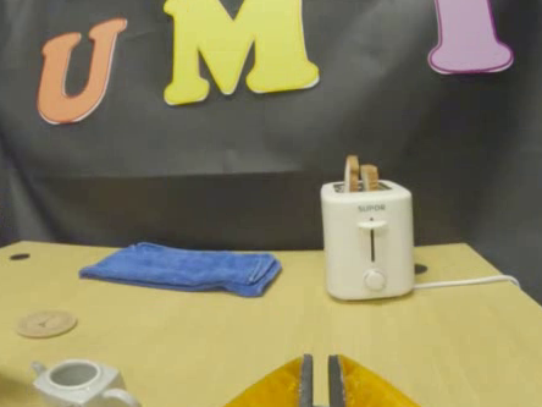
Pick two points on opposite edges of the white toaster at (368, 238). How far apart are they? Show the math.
Actual size ~ 12.5 cm
Edges: (323, 242), (413, 236)
Apparent size = sqrt((413 - 323)**2 + (242 - 236)**2) = 90 px
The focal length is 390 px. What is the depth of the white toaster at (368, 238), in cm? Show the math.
Distance = focal length * actual size / apparent size = 390 * 12.5 / 90 = 54.2 cm
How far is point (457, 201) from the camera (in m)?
0.73
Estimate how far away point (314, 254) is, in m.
0.78
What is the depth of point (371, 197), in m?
0.52
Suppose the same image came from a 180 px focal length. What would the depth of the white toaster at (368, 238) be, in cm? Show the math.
Distance = focal length * actual size / apparent size = 180 * 12.5 / 90 = 25.0 cm
